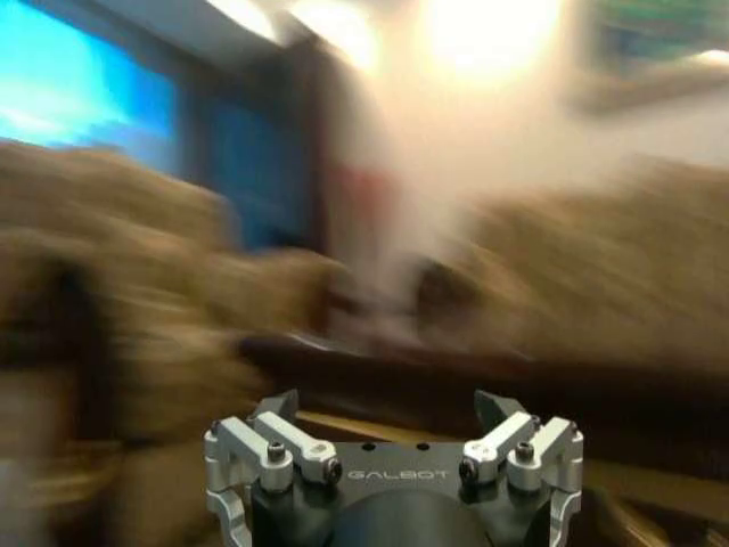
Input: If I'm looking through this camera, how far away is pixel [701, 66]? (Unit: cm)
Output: ~158.1 centimeters
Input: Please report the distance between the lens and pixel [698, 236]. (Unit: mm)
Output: ~1331 millimeters
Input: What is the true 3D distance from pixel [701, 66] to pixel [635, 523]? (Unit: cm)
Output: ~187.0 centimeters
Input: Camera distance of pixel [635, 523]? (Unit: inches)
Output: ~15.2 inches
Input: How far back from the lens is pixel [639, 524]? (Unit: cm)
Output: ~38.5 centimeters
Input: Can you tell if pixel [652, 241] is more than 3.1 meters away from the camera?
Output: No
